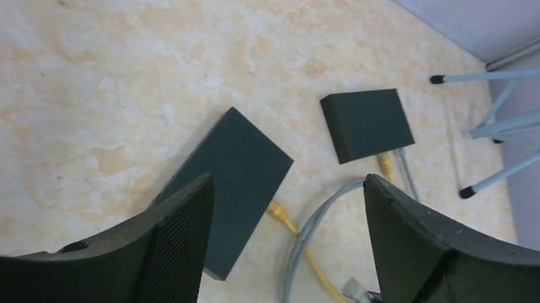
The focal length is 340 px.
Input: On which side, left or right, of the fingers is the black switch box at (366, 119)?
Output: The black switch box at (366, 119)? right.
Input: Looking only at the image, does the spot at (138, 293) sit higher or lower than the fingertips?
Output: The spot at (138, 293) is lower in the image.
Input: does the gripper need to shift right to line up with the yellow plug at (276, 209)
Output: No
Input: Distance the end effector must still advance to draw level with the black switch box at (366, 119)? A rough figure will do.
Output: Around 27 centimetres forward.
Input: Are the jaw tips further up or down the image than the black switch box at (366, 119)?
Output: The jaw tips are further down in the image.
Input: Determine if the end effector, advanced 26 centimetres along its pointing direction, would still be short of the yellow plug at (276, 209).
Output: No
